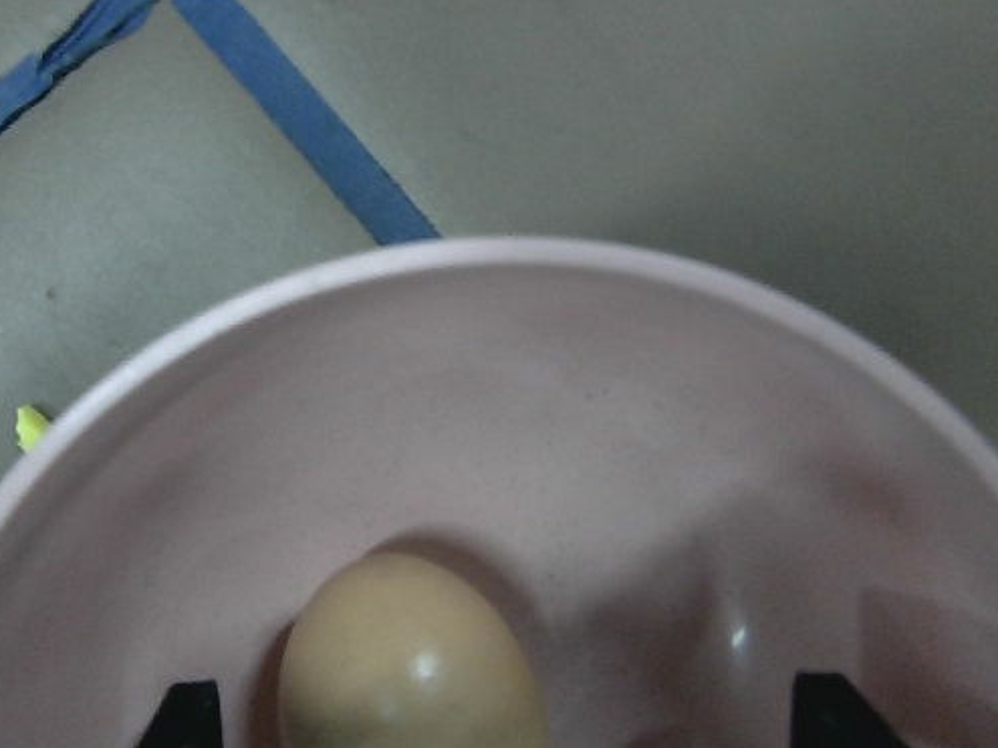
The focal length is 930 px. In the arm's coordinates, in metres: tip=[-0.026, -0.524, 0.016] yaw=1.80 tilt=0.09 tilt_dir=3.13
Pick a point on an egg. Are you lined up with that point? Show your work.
Egg: at (412, 706)
Where the gripper would land: (499, 703)
Offset right in the picture ≈ -0.014 m
Offset up in the picture ≈ 0.005 m
Picture right, in the arm's axes = (cos(yaw), sin(yaw)) = (cos(1.80), sin(1.80)) = (-0.227, 0.974)
Picture up, in the arm's axes = (-sin(yaw), cos(yaw)) = (-0.974, -0.227)
Move = offset right · picture right + offset up · picture up = -0.014 · (-0.227, 0.974) + 0.005 · (-0.974, -0.227) = (-0.002, -0.015) m
New position = tip + move = (-0.026, -0.524) + (-0.002, -0.015) = (-0.028, -0.539) m
Distance to move = √((-0.002)² + (-0.015)²) = 0.015 m
Lined up (within 0.02 m)? 0.015 < 0.02, so yes
